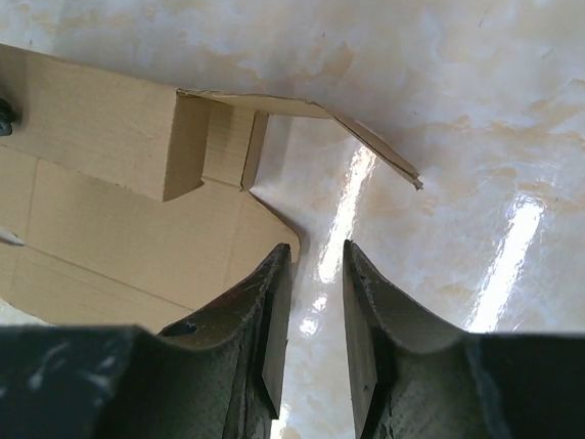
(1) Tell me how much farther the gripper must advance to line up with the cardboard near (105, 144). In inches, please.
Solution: 2.1 in
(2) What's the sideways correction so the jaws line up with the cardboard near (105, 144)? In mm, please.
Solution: 95 mm to the left
